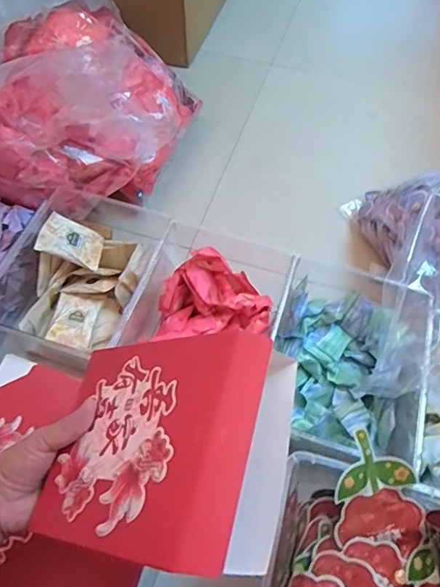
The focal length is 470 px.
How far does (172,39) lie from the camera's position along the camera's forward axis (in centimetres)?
108.3

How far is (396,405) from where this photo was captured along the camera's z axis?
0.655m

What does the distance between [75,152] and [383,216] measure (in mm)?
529

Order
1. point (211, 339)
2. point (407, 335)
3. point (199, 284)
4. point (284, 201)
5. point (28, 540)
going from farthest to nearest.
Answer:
1. point (284, 201)
2. point (199, 284)
3. point (407, 335)
4. point (28, 540)
5. point (211, 339)

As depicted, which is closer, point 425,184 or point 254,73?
point 425,184

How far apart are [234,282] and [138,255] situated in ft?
0.530

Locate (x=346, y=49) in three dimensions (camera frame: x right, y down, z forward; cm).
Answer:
(35.3, -68.2, 127.9)

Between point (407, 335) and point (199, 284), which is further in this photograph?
point (199, 284)

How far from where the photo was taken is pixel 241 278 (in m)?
0.757

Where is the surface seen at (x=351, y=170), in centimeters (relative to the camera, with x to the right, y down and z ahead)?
(32.2, -30.1, 113.5)

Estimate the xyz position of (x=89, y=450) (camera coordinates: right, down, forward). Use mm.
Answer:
(-102, 122, 379)

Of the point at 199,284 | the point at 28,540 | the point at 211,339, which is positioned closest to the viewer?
the point at 211,339

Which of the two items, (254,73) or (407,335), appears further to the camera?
(254,73)

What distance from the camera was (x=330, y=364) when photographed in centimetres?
70.6

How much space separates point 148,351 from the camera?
0.397m

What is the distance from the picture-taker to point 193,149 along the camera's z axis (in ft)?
3.334

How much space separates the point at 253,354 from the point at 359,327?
1.429 ft

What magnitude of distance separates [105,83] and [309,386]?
1.843 ft

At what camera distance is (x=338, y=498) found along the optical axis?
482 mm

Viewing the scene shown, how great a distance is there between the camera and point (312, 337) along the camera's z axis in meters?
0.725

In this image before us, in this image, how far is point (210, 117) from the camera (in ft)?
3.476

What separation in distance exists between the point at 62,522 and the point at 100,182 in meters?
0.566

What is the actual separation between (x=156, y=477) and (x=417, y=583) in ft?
1.149
